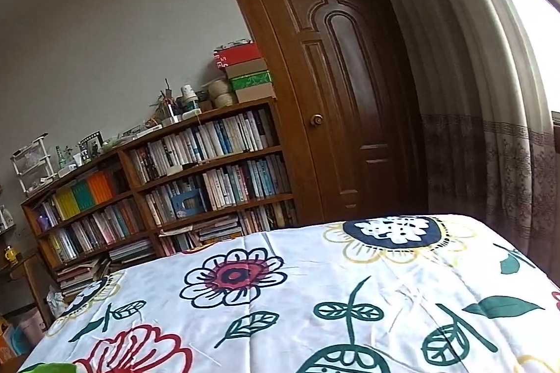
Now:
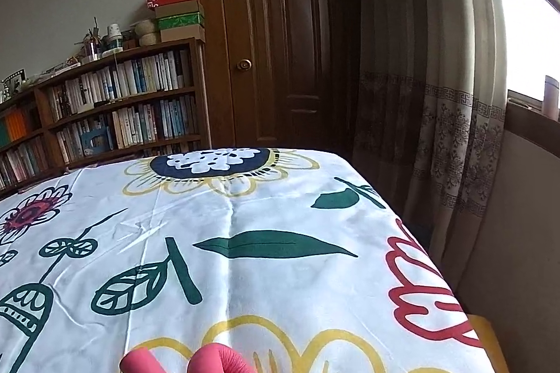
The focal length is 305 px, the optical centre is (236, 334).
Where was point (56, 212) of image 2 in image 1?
[282, 275]
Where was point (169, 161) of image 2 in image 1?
[363, 230]
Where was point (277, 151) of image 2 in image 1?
[437, 220]
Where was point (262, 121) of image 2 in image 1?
[342, 175]
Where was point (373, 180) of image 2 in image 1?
hidden
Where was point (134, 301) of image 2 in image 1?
[458, 354]
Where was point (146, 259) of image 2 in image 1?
[439, 322]
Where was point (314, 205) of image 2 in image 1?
[501, 272]
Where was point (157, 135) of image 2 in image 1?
[248, 196]
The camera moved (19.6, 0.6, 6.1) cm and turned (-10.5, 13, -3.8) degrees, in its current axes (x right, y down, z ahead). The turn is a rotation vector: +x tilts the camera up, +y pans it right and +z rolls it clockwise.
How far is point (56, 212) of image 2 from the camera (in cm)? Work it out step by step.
In image 1: (282, 275)
Lens distortion: too large to triangulate
Depth ≈ 29.4 cm
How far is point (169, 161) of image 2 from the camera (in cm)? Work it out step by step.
In image 1: (363, 230)
Lens distortion: too large to triangulate
Depth ≈ 34.6 cm
